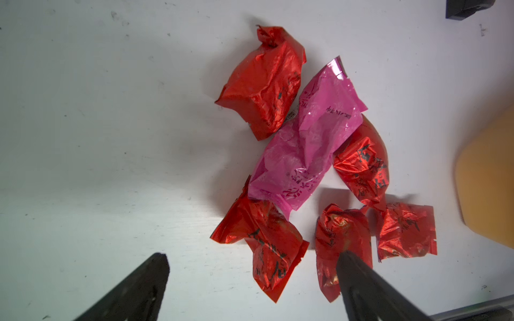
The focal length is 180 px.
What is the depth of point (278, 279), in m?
0.134
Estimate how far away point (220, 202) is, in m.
0.163
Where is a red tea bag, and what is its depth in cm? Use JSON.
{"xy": [259, 91], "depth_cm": 13.0}
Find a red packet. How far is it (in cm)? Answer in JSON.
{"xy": [343, 228], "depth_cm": 17.6}
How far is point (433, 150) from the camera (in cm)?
23.9
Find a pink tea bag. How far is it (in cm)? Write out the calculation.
Position in the image: (295, 162)
Edge pixels: (267, 199), (350, 81)
Span in pixels = √((350 − 267)² + (199 − 81)²) = 144 px
Actual span ≈ 11.5 cm
Distance = focal length × actual span / span in pixels = 180 × 11.5 / 144 = 14.4 cm
